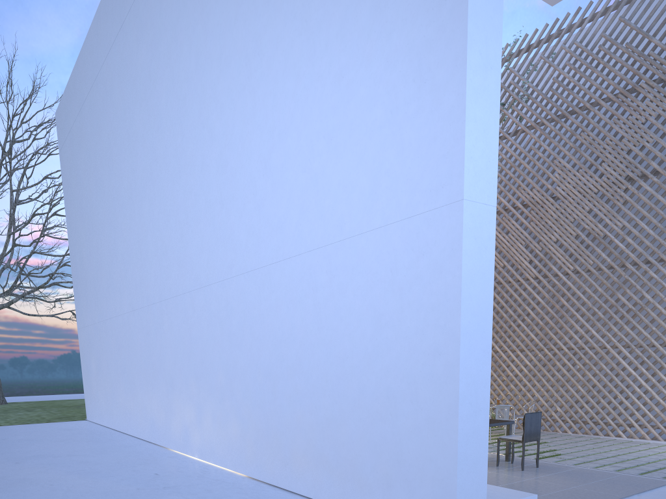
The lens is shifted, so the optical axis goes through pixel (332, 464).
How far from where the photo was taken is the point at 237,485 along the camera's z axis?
3610 millimetres

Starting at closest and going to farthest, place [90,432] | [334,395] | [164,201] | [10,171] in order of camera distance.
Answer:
[334,395] → [164,201] → [90,432] → [10,171]

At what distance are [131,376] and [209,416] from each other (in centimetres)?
223

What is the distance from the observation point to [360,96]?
2.40m

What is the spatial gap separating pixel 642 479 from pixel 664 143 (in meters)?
3.38

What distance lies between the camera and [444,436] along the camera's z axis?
2.24 m

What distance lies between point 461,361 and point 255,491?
1730mm

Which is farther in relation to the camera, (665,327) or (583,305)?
(583,305)

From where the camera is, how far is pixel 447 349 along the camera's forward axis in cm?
216

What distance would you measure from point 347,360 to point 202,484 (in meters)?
1.50

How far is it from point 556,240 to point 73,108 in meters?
6.08

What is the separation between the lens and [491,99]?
2021 millimetres

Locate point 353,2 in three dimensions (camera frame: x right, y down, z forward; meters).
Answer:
(0.09, -2.04, 2.37)

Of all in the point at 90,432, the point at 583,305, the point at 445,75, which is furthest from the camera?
the point at 90,432

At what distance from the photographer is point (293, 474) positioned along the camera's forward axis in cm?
331

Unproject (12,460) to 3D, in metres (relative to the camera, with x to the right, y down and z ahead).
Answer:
(-2.85, -0.03, 4.75)

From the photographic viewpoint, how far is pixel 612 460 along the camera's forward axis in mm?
4171

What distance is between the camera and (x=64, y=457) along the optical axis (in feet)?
16.1

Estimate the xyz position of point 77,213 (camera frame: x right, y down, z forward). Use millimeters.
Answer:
(-3435, -3381, 7200)

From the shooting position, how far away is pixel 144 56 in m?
4.51

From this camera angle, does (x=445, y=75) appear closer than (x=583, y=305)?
Yes

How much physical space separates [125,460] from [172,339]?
1.16 m

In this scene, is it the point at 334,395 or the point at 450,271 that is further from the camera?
the point at 334,395
